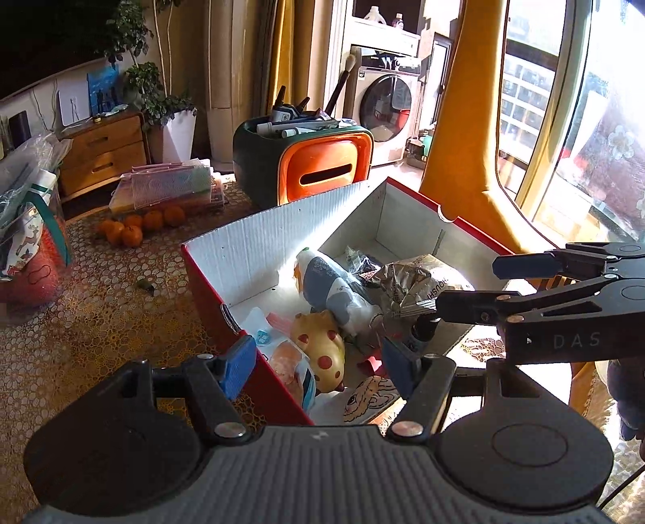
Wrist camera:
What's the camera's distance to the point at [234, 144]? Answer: Roughly 44.1cm
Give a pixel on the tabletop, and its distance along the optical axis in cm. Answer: [101, 306], 32.1cm
